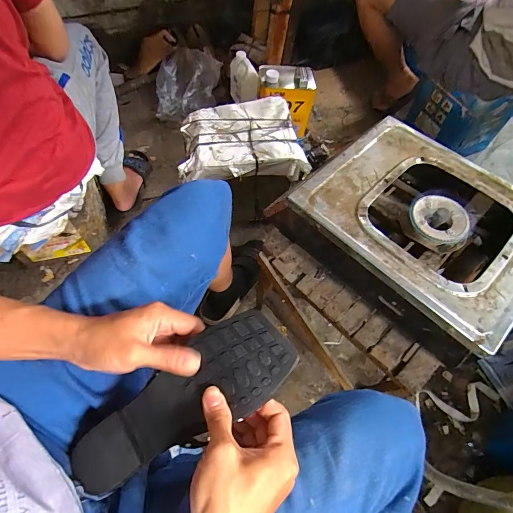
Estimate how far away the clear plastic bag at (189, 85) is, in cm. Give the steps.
Opposite edges: (180, 47), (180, 122)
True span ≈ 27.7 cm
Apparent span = 122 - 47 = 75 px
Focal length ≈ 340 px
Depth = focal length × true span / apparent span = 340 × 27.7 / 75 = 125.6 cm
